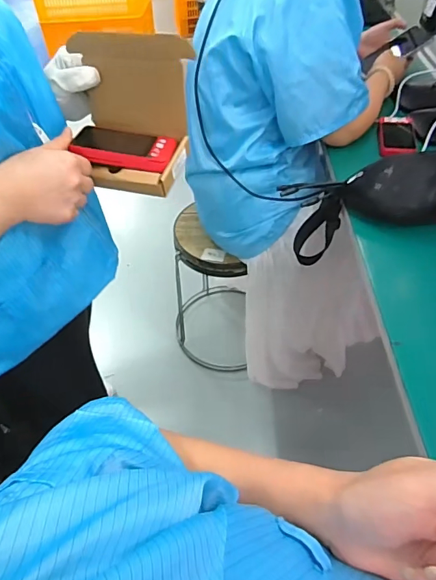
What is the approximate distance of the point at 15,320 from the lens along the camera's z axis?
0.495 m

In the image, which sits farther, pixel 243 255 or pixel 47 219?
pixel 243 255

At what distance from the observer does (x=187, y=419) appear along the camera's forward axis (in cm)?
134.8

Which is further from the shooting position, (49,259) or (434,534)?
(49,259)

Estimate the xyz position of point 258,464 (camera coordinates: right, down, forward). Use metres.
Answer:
(0.028, 0.126, 0.304)

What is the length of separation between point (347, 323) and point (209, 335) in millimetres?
459

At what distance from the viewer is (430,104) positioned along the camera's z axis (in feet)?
3.548

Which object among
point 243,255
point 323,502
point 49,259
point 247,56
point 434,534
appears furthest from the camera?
point 243,255

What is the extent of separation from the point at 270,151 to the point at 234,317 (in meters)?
0.705

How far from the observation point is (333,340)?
1348 mm

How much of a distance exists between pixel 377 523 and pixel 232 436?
1.124 m

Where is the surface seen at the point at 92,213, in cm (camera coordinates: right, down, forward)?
(-17.2, -10.4, 57.2)

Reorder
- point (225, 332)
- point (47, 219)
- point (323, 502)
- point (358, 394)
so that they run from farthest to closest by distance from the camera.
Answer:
point (225, 332)
point (358, 394)
point (47, 219)
point (323, 502)

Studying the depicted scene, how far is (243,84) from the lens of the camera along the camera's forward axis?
836 mm

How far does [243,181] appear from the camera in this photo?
0.930 metres

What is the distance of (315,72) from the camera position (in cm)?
79.9

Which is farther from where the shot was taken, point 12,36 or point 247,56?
point 247,56

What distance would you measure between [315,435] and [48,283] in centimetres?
98.4

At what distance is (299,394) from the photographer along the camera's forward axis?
135.0 centimetres

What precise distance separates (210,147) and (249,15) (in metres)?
0.241

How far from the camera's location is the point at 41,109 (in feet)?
1.579

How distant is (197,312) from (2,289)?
3.629 feet

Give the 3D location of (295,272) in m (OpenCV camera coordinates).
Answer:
(0.192, -0.043, 1.106)
